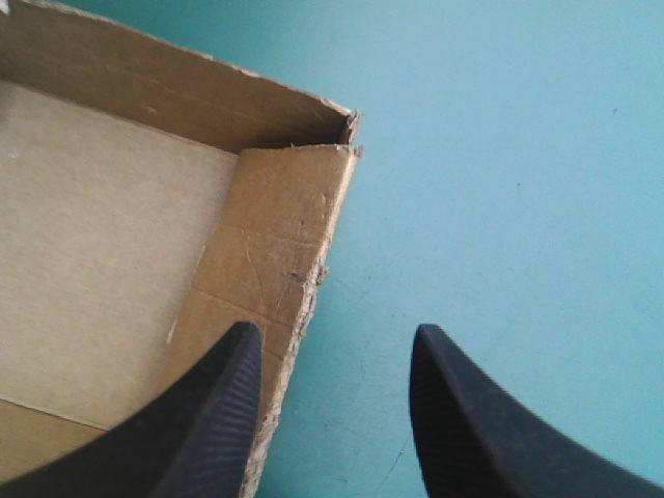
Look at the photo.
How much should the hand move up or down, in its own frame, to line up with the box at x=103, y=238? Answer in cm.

Down by 3.9 cm

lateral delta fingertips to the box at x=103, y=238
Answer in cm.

Left by 13.3 cm

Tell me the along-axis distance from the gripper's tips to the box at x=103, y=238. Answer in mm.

Approximately 172 mm

